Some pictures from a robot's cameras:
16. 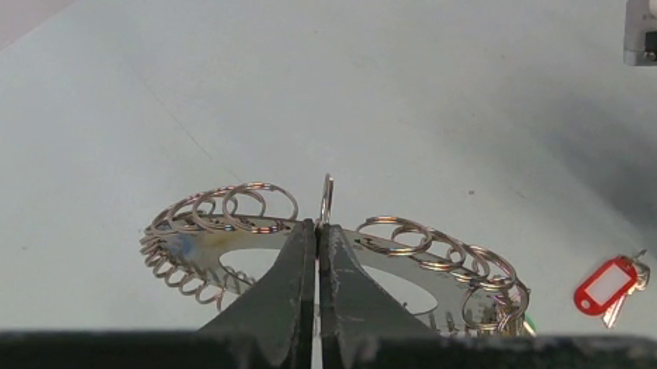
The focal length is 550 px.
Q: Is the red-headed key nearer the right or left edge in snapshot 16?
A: right
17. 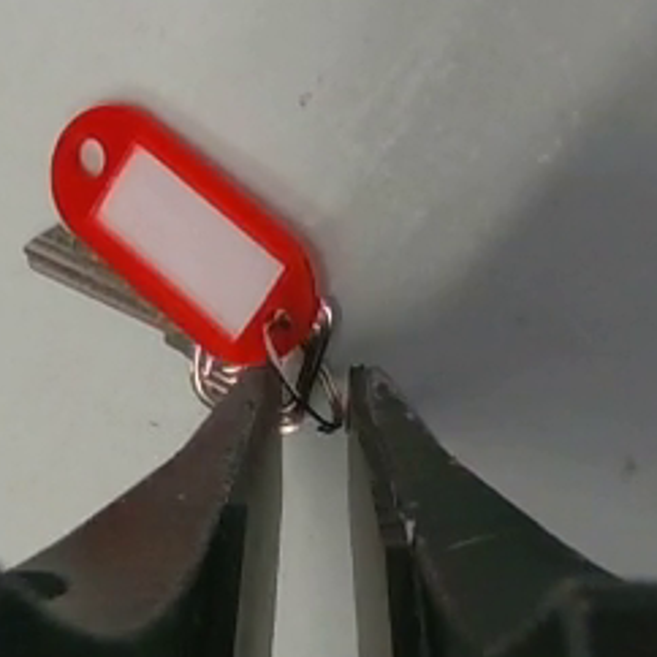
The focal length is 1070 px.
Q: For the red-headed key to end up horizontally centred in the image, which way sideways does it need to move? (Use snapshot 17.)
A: right
